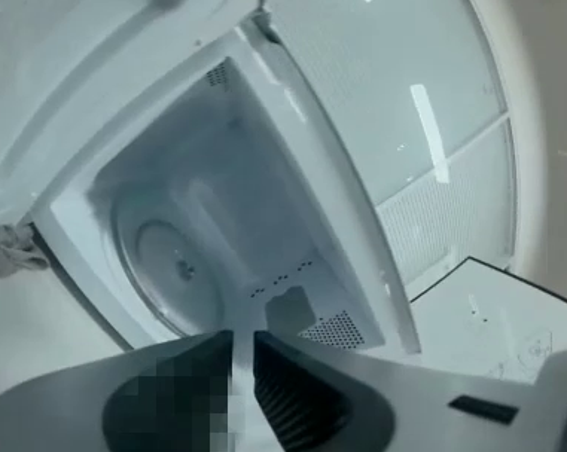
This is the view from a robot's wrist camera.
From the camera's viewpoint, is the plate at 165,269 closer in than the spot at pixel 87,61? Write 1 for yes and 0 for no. 0
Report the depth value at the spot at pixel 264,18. roughly 107 millimeters
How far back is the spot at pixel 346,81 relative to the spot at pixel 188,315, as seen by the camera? roughly 519 millimeters
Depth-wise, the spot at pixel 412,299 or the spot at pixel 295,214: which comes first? the spot at pixel 295,214
